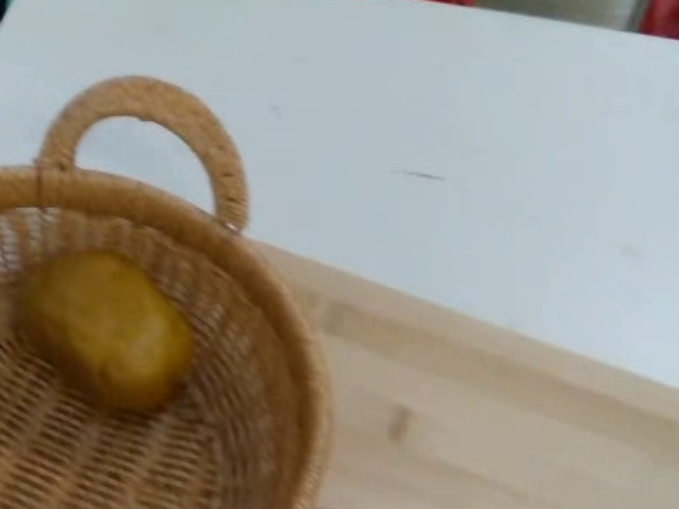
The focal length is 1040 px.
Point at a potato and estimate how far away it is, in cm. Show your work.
Position in the image: (106, 329)
Endpoints: (42, 262), (174, 394)
Size in the image = √((174 - 42)² + (394 - 262)²) = 187 px
True size ≈ 9.1 cm
Depth = focal length · true size / size in the image = 1040 · 9.1 / 187 = 50.6 cm
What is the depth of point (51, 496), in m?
0.49
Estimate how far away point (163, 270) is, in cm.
53.3
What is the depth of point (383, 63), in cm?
70.8
